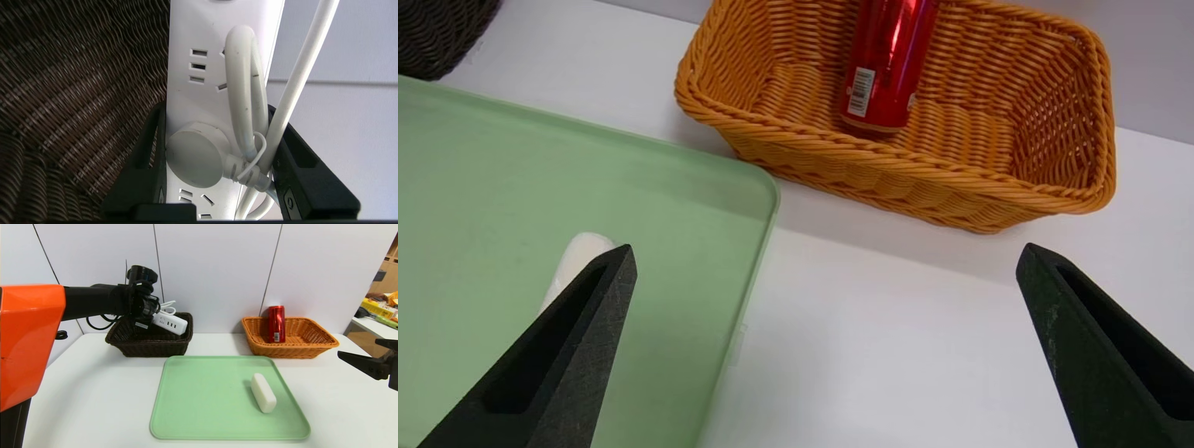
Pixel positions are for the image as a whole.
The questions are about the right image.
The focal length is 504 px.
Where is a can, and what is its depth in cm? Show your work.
Location: (890, 62)
Opposite edges: (851, 52), (922, 71)
Apparent size = sqrt((922 - 851)^2 + (71 - 52)^2) = 73 px
Real size: about 5.5 cm
Depth = focal length * real size / apparent size = 504 * 5.5 / 73 = 38.0 cm
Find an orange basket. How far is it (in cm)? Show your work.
Location: (901, 171)
Opposite edges: (689, 116), (1114, 116)
Apparent size = 1114 - 689 = 425 px
Real size: about 29.0 cm
Depth = focal length * real size / apparent size = 504 * 29.0 / 425 = 34.4 cm
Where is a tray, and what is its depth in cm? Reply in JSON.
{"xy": [438, 232], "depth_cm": 36.1}
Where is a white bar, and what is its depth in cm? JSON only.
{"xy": [580, 245], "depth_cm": 29.9}
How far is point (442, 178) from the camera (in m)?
0.384
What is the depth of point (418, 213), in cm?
36.8
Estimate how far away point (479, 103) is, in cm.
41.5
